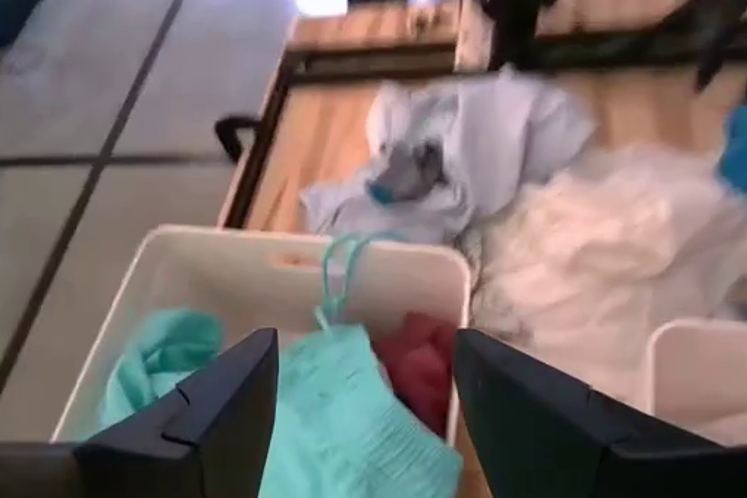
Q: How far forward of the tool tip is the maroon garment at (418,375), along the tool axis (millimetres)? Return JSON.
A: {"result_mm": 226}
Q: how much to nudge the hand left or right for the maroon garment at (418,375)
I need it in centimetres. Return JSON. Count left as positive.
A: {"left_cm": -6}
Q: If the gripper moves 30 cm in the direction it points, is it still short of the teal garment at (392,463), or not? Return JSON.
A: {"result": false}
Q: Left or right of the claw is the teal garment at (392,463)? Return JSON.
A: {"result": "right"}
